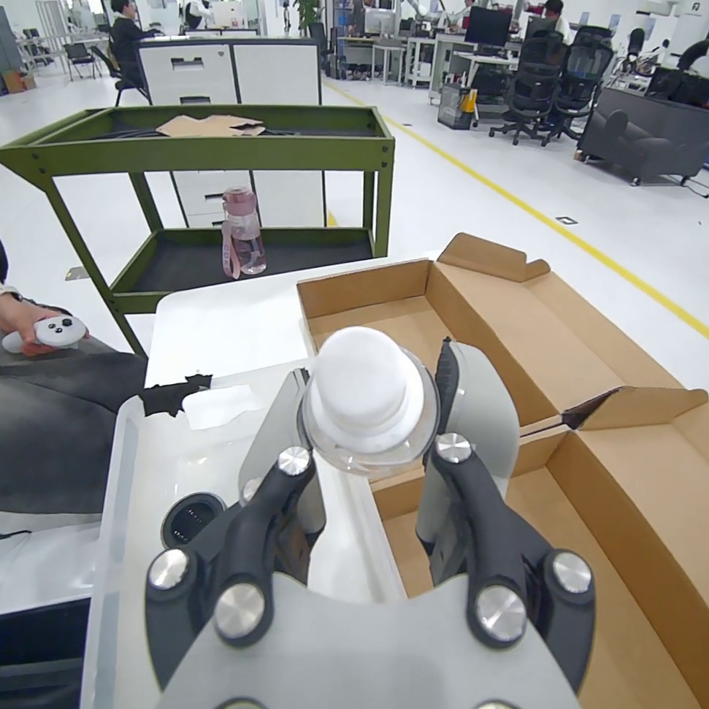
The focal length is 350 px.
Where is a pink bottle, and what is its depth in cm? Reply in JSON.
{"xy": [244, 242], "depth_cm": 91.2}
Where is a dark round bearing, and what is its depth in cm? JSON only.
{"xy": [192, 516], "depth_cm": 29.4}
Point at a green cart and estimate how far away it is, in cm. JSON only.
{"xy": [223, 154], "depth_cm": 59.2}
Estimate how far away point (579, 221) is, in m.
2.27
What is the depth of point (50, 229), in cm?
192.9
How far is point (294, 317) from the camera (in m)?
0.55
